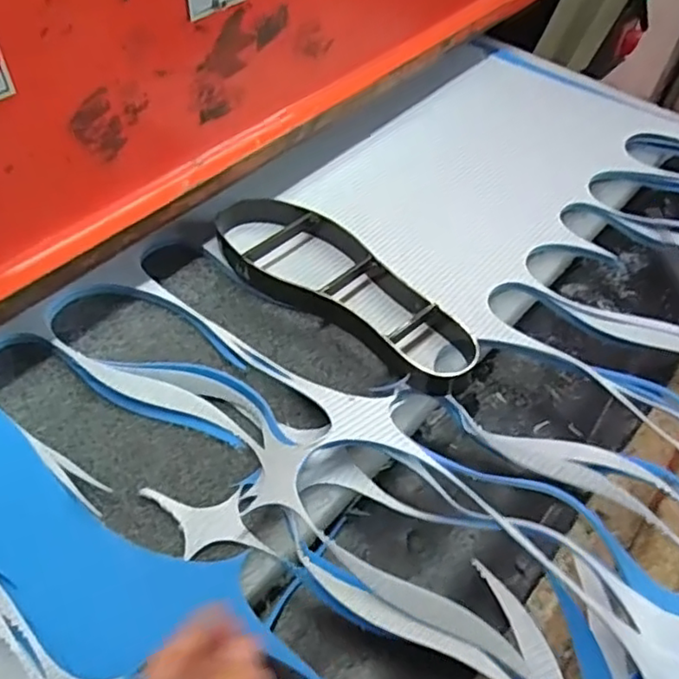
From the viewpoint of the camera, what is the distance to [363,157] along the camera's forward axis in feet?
2.843

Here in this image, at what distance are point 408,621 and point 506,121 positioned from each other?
0.679 m

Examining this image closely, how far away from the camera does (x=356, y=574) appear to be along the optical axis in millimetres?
421

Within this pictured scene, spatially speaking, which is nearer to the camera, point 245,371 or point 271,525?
point 271,525

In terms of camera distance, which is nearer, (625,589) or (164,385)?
(625,589)

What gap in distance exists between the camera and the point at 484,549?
0.481 metres

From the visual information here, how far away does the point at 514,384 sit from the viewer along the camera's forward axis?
1.947 feet

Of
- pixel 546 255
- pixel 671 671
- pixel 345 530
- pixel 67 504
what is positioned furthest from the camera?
pixel 546 255

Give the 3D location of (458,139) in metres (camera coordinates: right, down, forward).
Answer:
(0.164, -0.275, 0.866)

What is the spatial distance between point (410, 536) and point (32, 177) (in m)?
0.389

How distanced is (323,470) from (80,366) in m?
0.217

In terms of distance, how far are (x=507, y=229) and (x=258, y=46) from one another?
332 millimetres

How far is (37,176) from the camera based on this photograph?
0.454m

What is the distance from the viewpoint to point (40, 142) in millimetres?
443

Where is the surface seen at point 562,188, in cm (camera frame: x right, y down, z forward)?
(26.7, -18.1, 75.3)

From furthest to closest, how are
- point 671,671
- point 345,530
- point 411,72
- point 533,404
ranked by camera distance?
point 411,72 > point 533,404 > point 345,530 > point 671,671

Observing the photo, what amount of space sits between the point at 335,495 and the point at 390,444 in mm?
57

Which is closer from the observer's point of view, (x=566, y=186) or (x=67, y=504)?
(x=67, y=504)

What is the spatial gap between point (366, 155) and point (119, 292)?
0.430 m

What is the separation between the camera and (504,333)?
22.58 inches

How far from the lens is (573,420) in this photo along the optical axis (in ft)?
1.842

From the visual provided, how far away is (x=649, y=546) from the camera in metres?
0.465

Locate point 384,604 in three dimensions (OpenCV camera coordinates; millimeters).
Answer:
(29, 174, 414)
